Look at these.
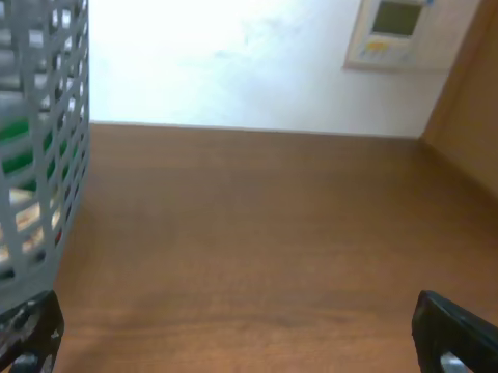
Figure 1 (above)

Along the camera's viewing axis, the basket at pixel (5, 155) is 7.5 inches out.
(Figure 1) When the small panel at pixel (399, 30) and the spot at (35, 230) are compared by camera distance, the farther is the small panel at pixel (399, 30).
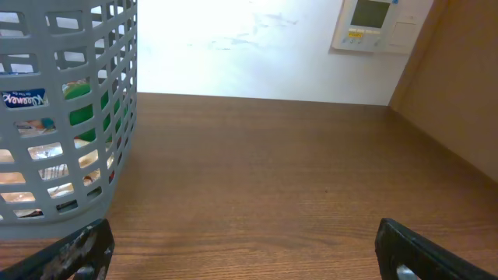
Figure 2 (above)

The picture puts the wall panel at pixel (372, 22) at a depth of 22.8 inches.
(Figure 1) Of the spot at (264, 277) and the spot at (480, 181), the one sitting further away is the spot at (480, 181).
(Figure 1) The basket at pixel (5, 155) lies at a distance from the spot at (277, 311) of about 9.7 inches.
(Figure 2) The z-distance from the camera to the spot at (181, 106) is 21.7 inches.
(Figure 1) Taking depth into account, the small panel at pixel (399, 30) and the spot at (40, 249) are 24.9 inches apart.
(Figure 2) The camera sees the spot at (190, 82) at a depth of 23.4 inches.
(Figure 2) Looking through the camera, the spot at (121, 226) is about 11.2 inches away.
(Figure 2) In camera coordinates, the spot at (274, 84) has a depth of 24.9 inches.
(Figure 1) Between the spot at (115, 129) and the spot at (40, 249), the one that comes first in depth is the spot at (40, 249).
